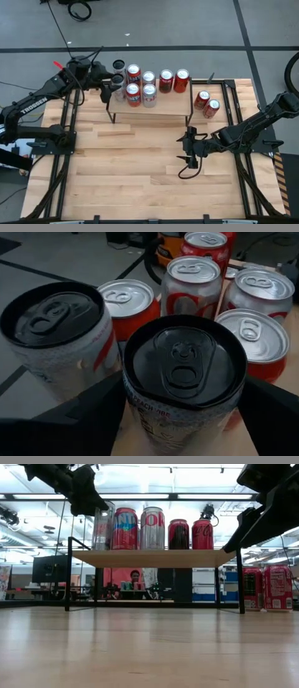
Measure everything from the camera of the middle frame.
Looking at this photo, what's the depth of pixel (26, 353)?
A) 1.9 inches
B) 0.9 inches
C) 4.0 inches
D) 8.8 inches
=> C
How far away from the viewer does the can at (180, 375) sit?
A) 4.8 inches
B) 3.3 inches
=> B
Going by depth from the camera, is pixel (139, 420) the nearer one relative to pixel (255, 252)?
A) Yes
B) No
=> A
What is the distance between the camera and pixel (144, 373)?
A) 1.1 inches
B) 1.6 inches
C) 2.3 inches
D) 3.4 inches
=> D
Tell me how far into the scene pixel (189, 421) sits, measured from the camera.
A) 12.0 inches
B) 7.7 inches
C) 4.9 inches
D) 3.1 inches
=> D
What's the distance to pixel (208, 372) from the camera position?
A) 14.9 inches
B) 1.6 inches
C) 3.3 inches
D) 7.0 inches
=> C
